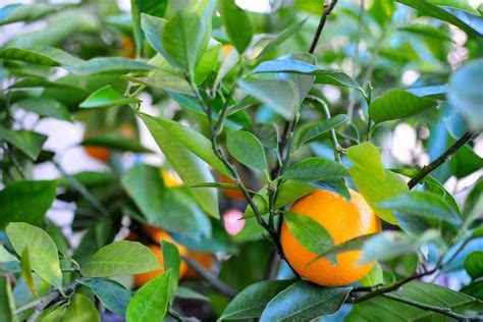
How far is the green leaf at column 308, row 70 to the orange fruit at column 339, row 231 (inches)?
It's about 5 inches.
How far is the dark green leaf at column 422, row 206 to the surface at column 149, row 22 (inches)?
It's about 9 inches.
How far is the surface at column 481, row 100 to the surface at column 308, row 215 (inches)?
It's about 10 inches.
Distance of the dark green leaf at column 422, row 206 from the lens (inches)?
Approximately 26 inches.
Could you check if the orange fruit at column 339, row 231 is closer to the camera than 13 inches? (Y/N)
N
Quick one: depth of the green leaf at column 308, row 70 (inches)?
Looks like 29 inches.
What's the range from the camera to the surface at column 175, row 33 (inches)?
27 inches.
